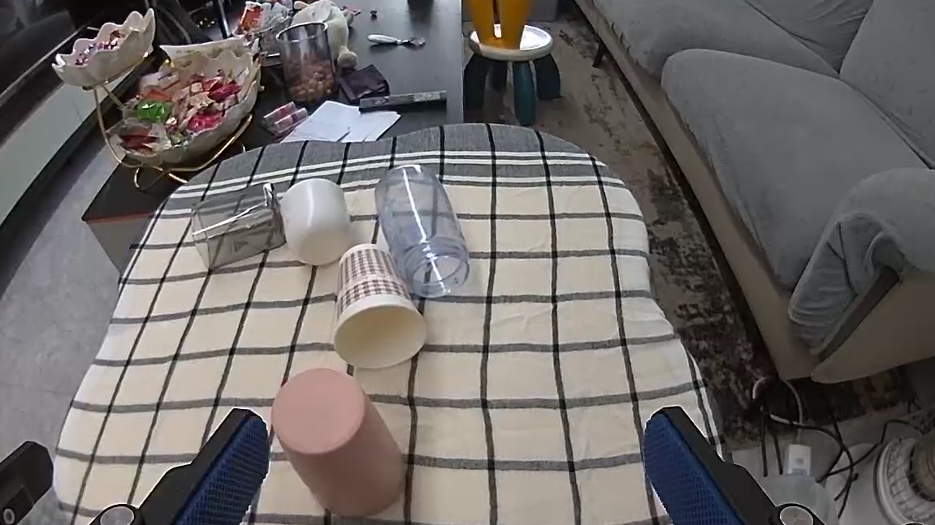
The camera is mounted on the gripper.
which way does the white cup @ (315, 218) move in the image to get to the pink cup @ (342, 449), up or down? Down.
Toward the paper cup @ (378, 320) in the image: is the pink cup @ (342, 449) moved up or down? Up.
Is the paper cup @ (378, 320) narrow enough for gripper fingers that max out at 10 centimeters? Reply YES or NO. YES.
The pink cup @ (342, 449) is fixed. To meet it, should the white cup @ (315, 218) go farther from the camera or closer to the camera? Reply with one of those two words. Closer.
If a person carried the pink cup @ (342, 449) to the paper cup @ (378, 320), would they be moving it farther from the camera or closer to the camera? Farther.
